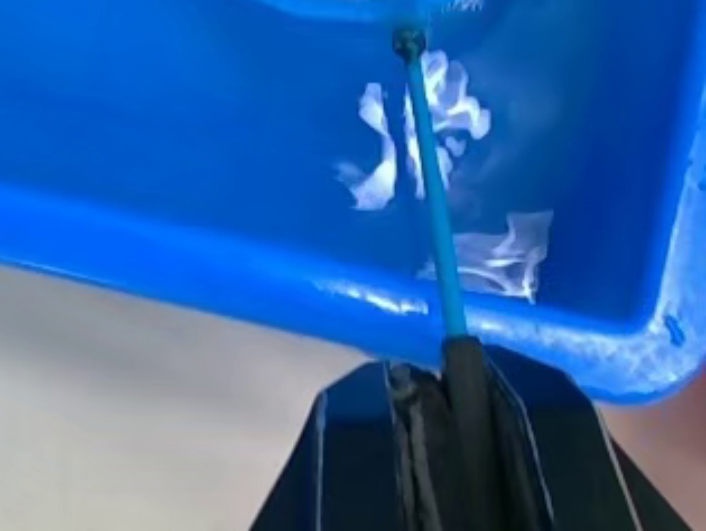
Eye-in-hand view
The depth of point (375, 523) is 64 mm.
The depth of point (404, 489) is 68 mm.
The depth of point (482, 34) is 167 mm.
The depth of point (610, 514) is 64 mm.
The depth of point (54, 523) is 177 mm.
